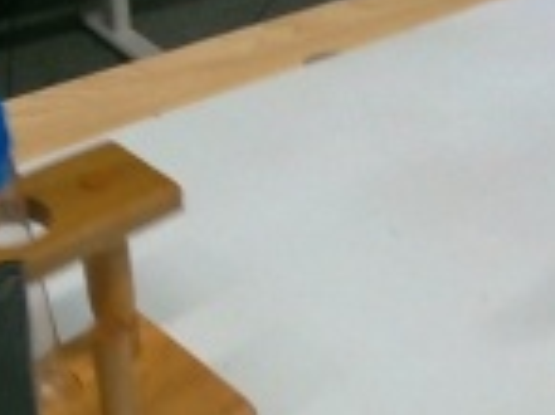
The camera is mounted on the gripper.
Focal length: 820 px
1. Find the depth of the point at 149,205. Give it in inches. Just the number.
9.3
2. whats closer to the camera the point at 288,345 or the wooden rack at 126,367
wooden rack at 126,367
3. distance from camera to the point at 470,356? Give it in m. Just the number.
0.306
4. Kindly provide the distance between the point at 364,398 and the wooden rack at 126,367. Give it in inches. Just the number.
4.1
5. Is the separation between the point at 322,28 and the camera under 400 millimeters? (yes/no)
no
